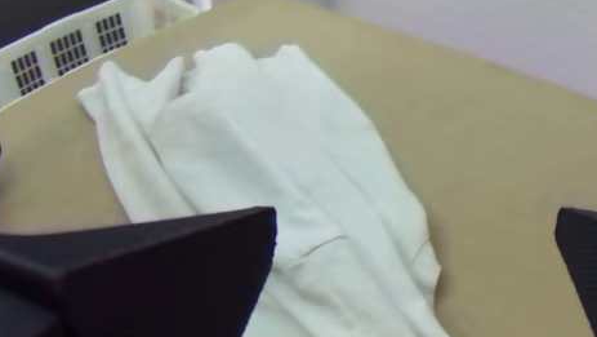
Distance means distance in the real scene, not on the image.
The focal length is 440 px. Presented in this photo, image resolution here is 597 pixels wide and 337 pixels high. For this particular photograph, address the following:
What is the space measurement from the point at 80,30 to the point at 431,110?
100.6cm

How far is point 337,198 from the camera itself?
375 mm

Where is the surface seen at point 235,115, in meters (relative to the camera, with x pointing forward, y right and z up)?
(0.544, -0.079, 0.063)

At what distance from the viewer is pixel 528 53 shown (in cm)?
60.3

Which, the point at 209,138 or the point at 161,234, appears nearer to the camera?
the point at 161,234

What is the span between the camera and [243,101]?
0.564 m

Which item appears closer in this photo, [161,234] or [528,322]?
[161,234]

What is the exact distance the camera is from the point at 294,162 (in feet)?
1.492

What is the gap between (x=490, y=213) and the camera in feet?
1.203

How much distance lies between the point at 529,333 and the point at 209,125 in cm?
31.9

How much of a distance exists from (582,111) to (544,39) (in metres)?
0.172

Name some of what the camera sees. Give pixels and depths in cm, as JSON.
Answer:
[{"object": "shirt", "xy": [319, 235], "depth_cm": 31.3}]

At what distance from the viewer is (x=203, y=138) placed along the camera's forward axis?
41.4 cm

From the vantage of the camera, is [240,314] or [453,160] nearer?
[240,314]

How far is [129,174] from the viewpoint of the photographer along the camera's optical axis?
48.4 centimetres

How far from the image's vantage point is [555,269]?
30.6cm

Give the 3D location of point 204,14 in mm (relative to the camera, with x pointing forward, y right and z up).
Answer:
(866, -207, 303)

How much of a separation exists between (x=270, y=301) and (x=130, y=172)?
0.822 ft
